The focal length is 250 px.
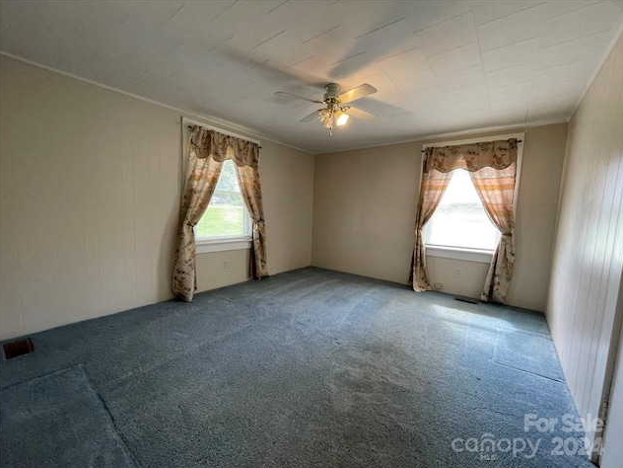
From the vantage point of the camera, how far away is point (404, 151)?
4.14 meters

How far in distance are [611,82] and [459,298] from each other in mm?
2739

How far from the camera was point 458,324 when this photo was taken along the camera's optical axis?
282 cm

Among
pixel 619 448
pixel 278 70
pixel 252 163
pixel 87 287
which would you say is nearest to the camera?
pixel 619 448

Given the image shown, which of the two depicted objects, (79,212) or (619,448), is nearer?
(619,448)

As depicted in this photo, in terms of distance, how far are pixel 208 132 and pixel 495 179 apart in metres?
3.88

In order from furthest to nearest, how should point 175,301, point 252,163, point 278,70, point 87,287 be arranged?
point 252,163 > point 175,301 > point 87,287 > point 278,70

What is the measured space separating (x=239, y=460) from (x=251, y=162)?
11.6 feet

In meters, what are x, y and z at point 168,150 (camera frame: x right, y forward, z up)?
(-1.76, 3.10, 1.03)

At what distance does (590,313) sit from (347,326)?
1851mm

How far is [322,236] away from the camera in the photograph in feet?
17.3

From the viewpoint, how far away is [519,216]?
332 centimetres

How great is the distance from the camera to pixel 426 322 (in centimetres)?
285

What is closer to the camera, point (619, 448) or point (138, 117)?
point (619, 448)

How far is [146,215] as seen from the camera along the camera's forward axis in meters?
2.98

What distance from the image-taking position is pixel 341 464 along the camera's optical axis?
48.8 inches

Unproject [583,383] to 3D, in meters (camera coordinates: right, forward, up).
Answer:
(1.71, 1.59, -0.94)

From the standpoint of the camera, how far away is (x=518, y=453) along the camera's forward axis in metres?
1.34

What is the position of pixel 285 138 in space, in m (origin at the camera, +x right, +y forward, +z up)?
(-0.44, 4.24, 1.60)

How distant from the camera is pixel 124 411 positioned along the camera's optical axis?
151 cm

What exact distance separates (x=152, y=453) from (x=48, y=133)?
2.76m

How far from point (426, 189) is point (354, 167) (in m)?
1.40

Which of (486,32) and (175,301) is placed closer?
(486,32)
